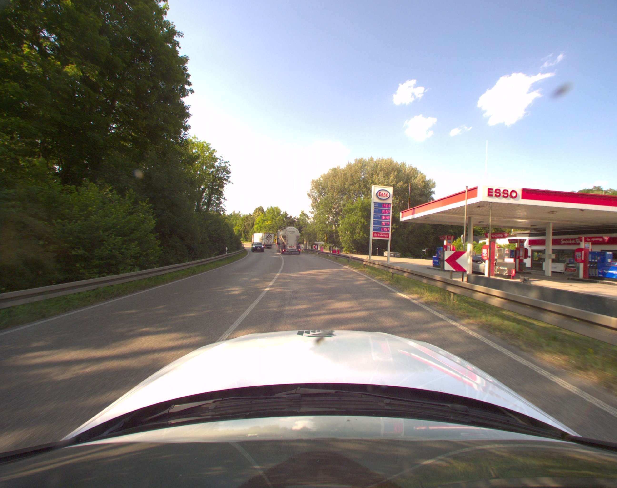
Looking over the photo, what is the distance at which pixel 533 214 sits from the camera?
1719 centimetres

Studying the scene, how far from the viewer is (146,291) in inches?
307

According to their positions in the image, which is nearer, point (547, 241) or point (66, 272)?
point (66, 272)

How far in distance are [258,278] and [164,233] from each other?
331 inches

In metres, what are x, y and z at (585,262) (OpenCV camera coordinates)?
(19.80, 1.45, 16.78)

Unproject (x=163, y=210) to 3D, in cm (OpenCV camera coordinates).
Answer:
(-905, -190, 1403)

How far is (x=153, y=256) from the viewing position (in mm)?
10808

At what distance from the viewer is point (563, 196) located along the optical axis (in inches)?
542

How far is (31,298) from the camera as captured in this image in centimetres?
514

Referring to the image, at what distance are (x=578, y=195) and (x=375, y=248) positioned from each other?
49770 mm

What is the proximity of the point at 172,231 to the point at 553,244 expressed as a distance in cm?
3447

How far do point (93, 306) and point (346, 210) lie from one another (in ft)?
195

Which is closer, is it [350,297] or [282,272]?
[350,297]

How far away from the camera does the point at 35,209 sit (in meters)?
7.62

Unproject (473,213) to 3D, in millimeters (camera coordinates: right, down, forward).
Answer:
(12506, -2243, 18003)

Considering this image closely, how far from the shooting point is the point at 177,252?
49.7 ft

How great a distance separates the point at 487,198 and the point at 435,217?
7.65 metres

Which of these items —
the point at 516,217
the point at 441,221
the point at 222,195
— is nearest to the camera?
the point at 516,217

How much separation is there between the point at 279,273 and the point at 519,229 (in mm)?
26789

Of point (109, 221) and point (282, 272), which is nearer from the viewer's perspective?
point (109, 221)

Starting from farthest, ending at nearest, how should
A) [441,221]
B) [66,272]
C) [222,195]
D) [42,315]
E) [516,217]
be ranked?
1. [222,195]
2. [441,221]
3. [516,217]
4. [66,272]
5. [42,315]

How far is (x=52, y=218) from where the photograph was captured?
26.6ft

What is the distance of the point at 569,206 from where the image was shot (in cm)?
1379
